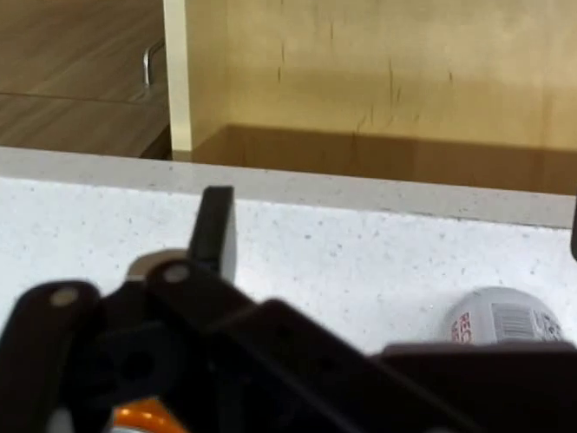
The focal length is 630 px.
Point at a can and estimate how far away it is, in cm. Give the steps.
Location: (498, 315)
Endpoints: (448, 317), (553, 312)
Size in the image = √((553 − 448)² + (317 − 312)²) = 105 px
Actual size ≈ 4.9 cm
Depth = focal length × actual size / size in the image = 630 × 4.9 / 105 = 29.4 cm
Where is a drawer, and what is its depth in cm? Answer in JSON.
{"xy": [89, 127], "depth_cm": 48.2}
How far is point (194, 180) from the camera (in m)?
0.338
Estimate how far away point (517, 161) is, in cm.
44.8
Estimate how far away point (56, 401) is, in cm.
8.4
